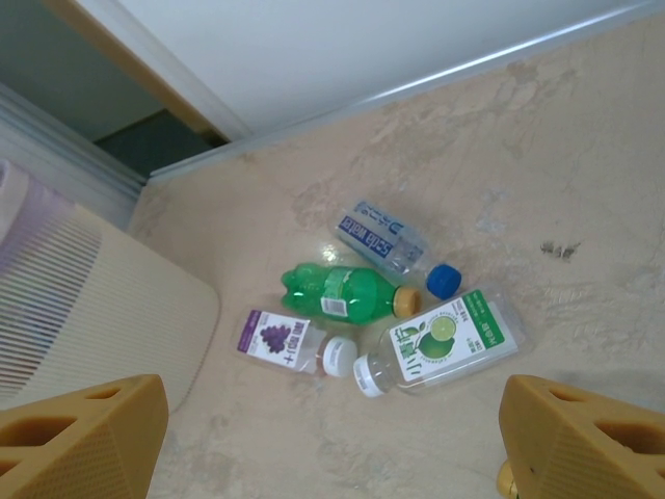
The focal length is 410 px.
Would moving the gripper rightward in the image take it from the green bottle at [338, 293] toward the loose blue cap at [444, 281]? Yes
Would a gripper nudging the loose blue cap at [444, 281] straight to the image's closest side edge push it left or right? Right
